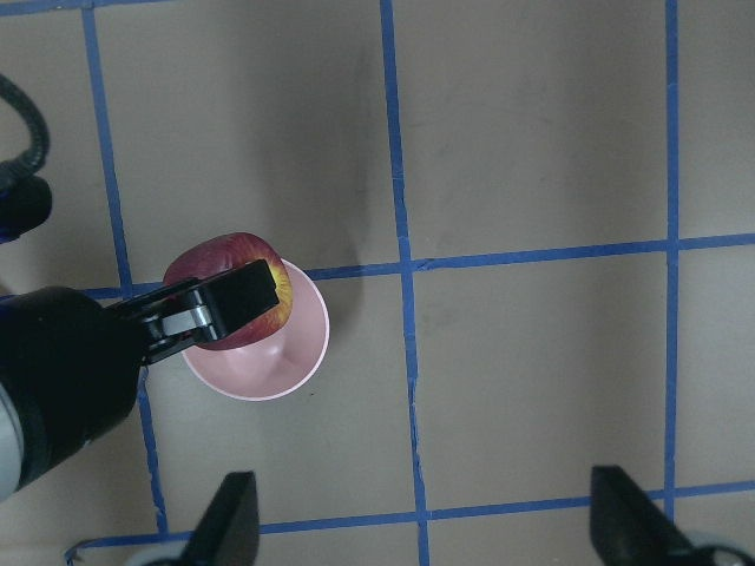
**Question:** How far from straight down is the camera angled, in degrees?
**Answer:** 9

